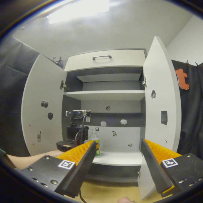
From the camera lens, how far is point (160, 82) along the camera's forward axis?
0.689ft

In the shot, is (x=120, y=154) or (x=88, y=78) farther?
(x=88, y=78)

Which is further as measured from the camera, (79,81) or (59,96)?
(79,81)

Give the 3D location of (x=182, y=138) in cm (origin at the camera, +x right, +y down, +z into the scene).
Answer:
(79.8, 43.7, 55.9)

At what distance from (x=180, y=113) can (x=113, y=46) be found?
2362 mm

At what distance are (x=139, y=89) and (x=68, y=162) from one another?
2.299ft

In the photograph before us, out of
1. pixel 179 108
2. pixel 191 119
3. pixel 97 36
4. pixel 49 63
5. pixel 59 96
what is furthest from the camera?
pixel 97 36

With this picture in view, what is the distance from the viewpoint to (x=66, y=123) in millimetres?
530

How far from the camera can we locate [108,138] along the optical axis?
0.670 metres

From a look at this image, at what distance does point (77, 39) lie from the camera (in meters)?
1.566

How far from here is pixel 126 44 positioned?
68.01 inches

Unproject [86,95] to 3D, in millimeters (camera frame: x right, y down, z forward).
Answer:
(-97, -39, 564)

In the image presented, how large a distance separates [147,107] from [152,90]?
103 millimetres

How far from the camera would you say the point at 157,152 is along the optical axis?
0.273 ft

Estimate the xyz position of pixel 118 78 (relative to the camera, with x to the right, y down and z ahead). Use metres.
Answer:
(0.124, -0.195, 0.653)

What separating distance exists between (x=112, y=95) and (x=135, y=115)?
0.921 ft

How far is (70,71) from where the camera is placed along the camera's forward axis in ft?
1.666

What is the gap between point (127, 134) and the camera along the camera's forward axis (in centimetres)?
63.8

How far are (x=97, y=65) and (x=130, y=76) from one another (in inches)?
10.14

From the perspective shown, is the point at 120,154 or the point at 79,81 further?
the point at 79,81

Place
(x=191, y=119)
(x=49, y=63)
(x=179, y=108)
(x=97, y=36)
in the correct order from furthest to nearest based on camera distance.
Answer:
(x=97, y=36) > (x=191, y=119) > (x=49, y=63) > (x=179, y=108)

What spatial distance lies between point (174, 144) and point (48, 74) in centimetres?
52.5

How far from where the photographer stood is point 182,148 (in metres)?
0.540
